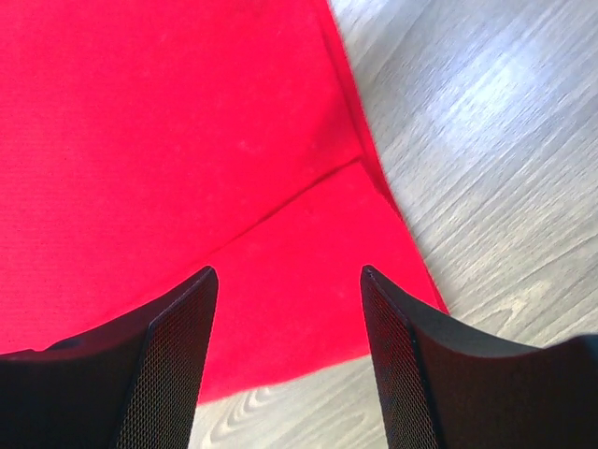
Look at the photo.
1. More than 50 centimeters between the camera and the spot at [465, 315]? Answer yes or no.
No
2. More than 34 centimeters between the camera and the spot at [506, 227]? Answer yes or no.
No
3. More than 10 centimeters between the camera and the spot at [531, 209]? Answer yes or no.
Yes
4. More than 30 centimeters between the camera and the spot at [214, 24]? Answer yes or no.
No
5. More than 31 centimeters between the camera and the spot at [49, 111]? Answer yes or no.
No
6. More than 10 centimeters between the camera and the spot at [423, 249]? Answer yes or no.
Yes
